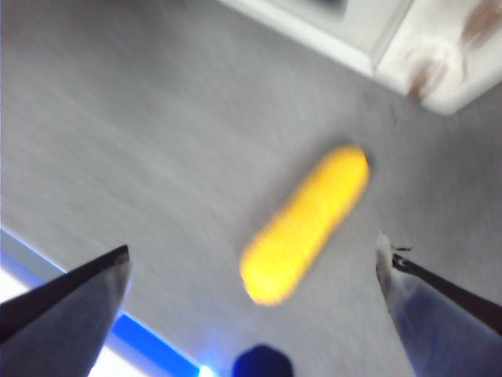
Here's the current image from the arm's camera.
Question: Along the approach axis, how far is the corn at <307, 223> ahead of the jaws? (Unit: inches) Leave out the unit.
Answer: 4.4

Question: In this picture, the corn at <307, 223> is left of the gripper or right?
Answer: right

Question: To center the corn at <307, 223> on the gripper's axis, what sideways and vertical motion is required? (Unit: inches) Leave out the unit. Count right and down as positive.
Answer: [1.4, 1.7]

